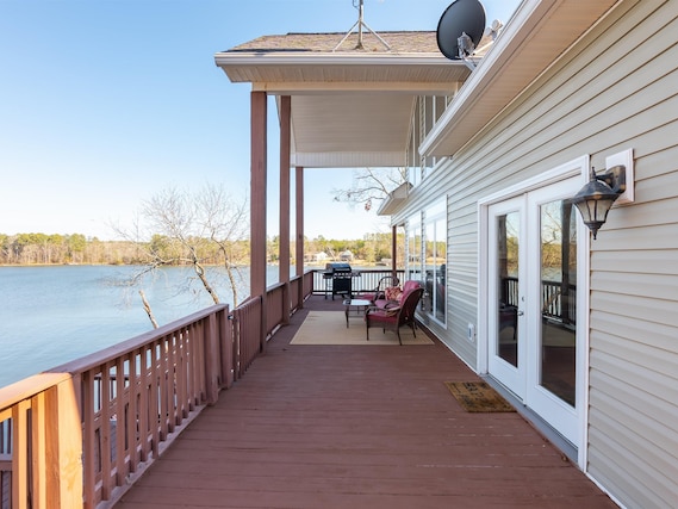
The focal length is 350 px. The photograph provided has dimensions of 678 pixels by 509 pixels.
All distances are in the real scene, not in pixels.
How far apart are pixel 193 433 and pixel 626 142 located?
3430mm

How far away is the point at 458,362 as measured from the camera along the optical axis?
4491 millimetres

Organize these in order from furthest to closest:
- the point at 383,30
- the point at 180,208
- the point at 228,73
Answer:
the point at 180,208 → the point at 383,30 → the point at 228,73

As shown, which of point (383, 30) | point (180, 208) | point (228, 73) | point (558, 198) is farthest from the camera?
point (180, 208)

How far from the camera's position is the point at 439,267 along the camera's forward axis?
6048mm

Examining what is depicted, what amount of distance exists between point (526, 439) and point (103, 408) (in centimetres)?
282

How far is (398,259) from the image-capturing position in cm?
1751

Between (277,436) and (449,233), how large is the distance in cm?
384

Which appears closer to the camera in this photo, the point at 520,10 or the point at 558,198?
the point at 520,10

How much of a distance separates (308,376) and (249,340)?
0.91m

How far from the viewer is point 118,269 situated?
1520 centimetres

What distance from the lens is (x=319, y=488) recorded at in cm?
207

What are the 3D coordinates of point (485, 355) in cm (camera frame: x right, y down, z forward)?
(169, 117, 402)

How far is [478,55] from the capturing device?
4.44 m

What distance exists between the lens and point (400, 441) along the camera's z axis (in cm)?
257

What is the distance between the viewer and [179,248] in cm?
1499

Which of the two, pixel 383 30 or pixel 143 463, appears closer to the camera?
pixel 143 463

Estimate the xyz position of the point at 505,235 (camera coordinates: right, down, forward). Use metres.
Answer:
(1.74, -0.20, 3.63)

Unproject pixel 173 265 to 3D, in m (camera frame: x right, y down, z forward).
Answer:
(-6.97, 0.46, 14.75)

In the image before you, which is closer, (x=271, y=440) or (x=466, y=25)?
(x=271, y=440)

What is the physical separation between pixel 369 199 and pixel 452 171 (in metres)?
12.6

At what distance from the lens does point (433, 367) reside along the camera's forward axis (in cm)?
430

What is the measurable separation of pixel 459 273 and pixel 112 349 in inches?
163
